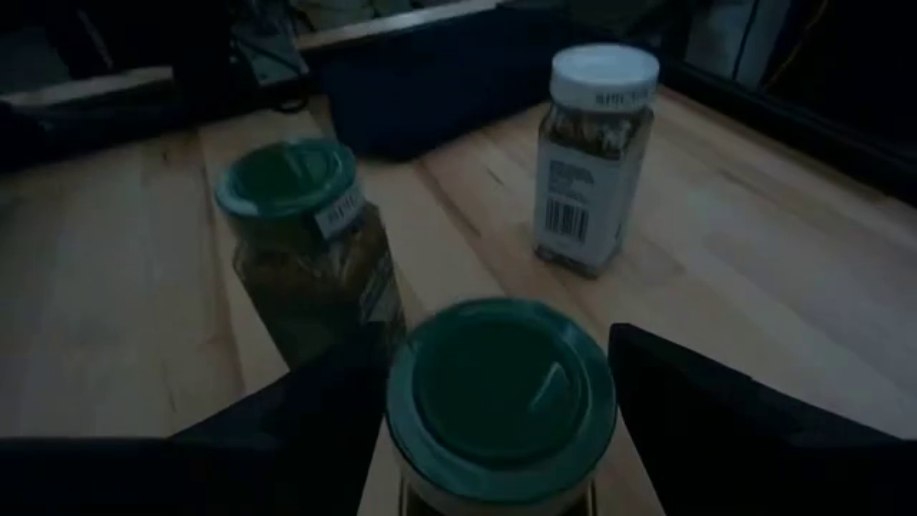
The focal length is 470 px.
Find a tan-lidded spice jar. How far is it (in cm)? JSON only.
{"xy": [593, 131], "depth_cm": 19.9}
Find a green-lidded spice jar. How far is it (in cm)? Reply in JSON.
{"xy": [313, 258], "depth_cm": 14.6}
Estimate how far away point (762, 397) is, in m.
0.069
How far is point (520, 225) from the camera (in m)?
0.291
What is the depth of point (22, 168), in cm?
37.3
